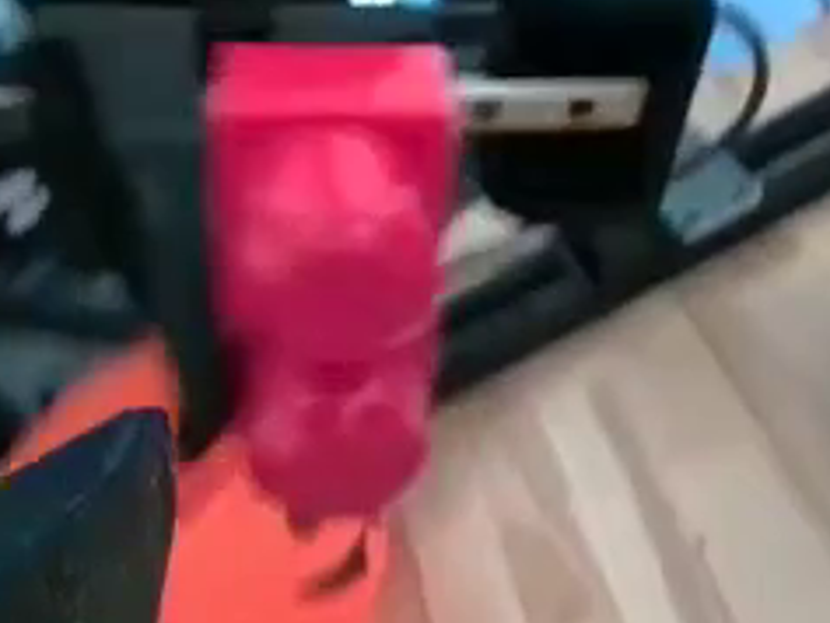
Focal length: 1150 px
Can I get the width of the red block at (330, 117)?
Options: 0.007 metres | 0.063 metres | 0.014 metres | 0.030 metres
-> 0.030 metres
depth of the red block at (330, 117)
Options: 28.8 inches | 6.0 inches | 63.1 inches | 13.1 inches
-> 6.0 inches
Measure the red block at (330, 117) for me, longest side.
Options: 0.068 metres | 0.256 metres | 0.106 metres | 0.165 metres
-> 0.068 metres
